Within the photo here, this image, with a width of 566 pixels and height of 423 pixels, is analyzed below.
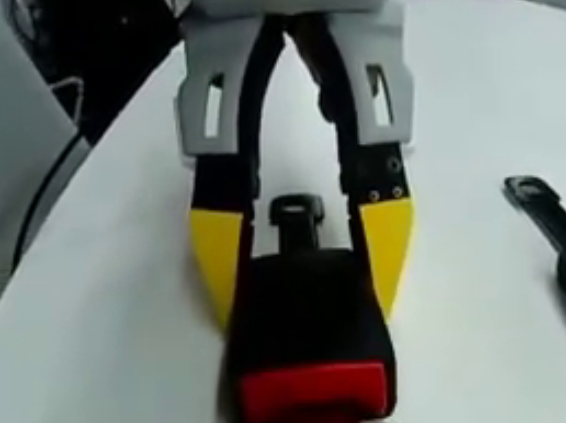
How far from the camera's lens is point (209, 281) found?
7.12 inches

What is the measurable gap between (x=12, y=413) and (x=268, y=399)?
11.8 centimetres

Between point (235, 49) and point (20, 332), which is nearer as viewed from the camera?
point (235, 49)

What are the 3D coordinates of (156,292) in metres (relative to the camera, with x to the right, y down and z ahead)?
(-0.061, 0.038, 0.215)

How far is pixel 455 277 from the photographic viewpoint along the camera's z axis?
20.2 centimetres

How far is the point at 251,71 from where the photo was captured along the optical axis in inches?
7.33

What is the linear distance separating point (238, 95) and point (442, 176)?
16.1 cm

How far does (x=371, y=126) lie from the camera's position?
183mm

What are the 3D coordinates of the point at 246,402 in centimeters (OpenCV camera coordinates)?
(-1.1, 5.7, 13.1)

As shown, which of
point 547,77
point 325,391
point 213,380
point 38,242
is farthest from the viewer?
point 547,77

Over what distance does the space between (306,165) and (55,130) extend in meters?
0.222

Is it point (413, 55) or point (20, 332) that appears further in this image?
point (413, 55)

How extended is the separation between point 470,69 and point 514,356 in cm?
45.0

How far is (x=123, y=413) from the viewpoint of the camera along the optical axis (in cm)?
15.6

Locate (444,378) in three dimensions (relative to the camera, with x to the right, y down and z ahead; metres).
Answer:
(0.059, 0.060, 0.155)

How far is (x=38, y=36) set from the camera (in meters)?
1.125

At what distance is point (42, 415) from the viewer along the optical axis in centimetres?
15.6

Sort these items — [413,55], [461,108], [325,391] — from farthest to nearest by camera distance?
1. [413,55]
2. [461,108]
3. [325,391]

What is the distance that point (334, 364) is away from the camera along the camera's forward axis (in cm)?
13.0

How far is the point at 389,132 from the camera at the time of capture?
183 mm

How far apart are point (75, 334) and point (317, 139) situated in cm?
22.7
